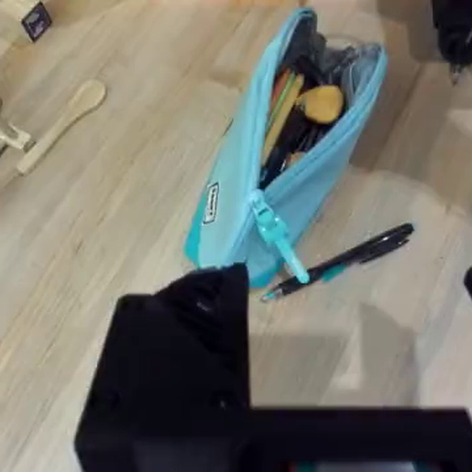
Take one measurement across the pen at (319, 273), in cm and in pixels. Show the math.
Real size ≈ 14.3 cm
Endpoints: (263, 301), (413, 229)
Size in the image = √((413 - 263)² + (301 - 229)²) = 166 px
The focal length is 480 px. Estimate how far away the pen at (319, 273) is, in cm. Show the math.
Distance = focal length · real size / size in the image = 480 · 14.3 / 166 = 41.3 cm
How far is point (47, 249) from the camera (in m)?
0.409
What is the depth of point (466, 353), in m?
0.391
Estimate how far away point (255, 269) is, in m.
0.363
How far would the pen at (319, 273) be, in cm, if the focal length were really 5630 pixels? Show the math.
Distance = focal length · real size / size in the image = 5630 · 14.3 / 166 = 485.0 cm
